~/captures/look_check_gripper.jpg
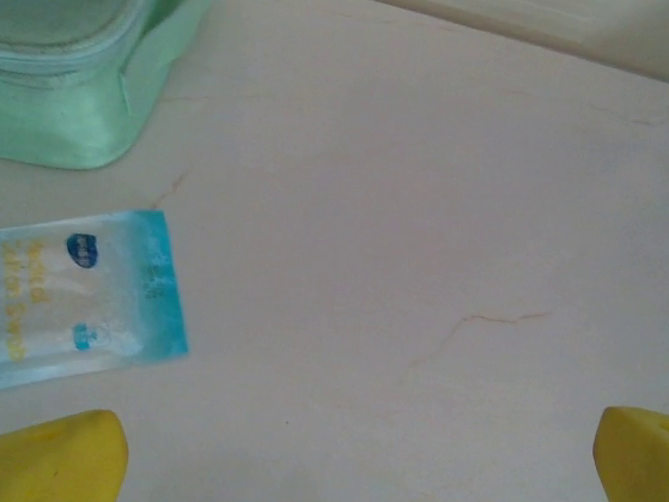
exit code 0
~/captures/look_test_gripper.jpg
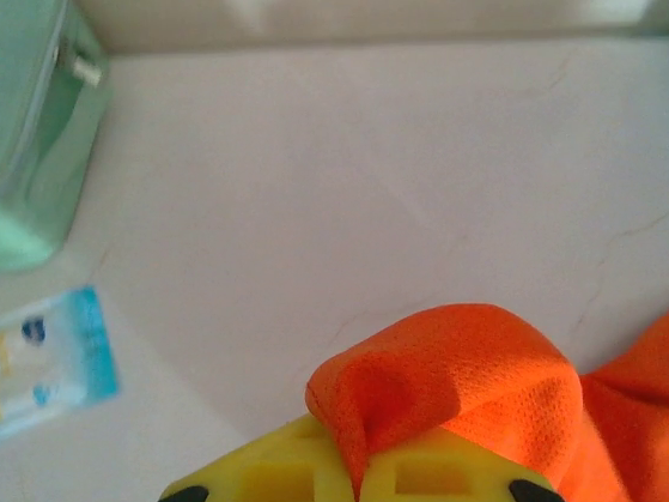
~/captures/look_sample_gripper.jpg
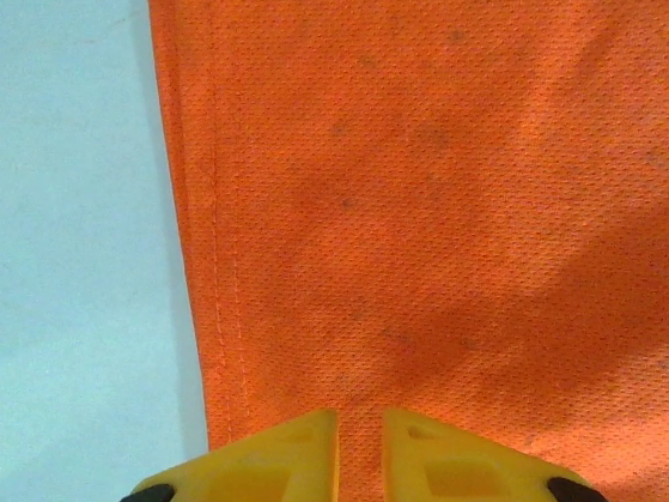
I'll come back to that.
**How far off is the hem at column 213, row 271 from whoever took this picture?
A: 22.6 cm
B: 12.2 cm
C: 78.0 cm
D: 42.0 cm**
B

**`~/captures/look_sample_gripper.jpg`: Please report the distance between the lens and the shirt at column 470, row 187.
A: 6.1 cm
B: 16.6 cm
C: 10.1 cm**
C

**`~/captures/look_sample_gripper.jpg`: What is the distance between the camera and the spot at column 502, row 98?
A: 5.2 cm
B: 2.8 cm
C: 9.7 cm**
C

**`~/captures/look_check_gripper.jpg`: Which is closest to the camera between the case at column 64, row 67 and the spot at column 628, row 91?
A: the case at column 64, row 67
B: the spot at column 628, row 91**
A

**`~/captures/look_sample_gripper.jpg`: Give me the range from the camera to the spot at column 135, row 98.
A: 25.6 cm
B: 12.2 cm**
B

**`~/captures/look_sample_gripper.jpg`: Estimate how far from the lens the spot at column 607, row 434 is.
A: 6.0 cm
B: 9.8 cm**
B

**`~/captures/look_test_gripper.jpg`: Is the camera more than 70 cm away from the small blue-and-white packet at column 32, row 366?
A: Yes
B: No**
B

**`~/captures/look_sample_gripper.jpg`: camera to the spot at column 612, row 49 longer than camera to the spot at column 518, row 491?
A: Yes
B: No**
A

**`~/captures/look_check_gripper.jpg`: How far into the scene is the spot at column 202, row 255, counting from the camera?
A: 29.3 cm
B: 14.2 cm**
A

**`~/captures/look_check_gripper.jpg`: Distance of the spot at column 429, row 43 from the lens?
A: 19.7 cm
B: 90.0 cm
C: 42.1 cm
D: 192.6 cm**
C

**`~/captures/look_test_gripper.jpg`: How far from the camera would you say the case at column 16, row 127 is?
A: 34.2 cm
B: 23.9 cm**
A

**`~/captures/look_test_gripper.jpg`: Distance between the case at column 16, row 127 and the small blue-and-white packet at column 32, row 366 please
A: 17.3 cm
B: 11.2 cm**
A

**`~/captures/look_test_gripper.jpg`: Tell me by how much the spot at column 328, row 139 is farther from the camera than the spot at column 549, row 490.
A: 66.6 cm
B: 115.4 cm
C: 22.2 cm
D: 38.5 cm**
D

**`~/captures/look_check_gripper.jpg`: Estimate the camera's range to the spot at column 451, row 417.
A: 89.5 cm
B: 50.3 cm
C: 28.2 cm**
C

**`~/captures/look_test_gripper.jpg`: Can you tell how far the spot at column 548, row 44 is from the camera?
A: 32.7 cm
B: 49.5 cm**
B

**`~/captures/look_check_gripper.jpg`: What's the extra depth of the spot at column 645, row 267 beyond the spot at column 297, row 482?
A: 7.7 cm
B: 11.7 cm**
B

